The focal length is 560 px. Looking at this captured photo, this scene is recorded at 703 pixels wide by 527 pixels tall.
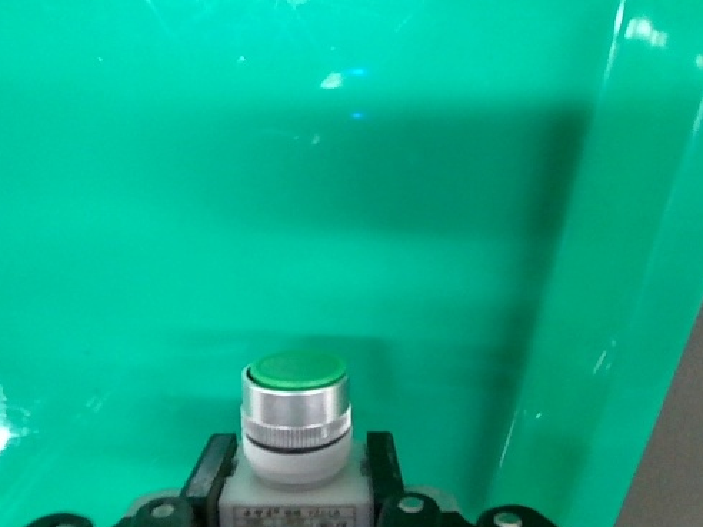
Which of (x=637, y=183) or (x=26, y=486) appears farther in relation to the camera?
(x=26, y=486)

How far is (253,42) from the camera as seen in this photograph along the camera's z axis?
0.13 meters

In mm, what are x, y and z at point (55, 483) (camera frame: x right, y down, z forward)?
(-105, 78, 191)

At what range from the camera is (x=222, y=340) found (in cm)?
16.6

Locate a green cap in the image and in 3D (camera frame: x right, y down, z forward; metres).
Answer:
(299, 370), at (-0.014, 0.028, 0.143)

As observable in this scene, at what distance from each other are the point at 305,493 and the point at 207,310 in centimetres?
5.9

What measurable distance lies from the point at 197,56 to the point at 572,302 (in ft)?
0.37

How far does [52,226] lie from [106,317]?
31 millimetres

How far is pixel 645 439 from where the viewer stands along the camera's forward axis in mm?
137

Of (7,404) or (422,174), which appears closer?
(422,174)

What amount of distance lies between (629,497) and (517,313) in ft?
0.27

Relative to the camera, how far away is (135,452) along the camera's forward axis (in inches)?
7.22

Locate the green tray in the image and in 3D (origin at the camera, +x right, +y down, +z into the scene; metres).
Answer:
(162, 187), at (-0.051, -0.020, 0.149)

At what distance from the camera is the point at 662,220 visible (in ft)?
0.39

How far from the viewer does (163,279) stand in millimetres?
159

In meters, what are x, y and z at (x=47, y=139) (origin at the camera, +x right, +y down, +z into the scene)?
(-0.081, -0.033, 0.145)

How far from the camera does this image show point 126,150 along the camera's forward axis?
0.476 feet

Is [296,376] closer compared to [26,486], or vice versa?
[296,376]

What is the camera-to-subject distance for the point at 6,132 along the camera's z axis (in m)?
0.14
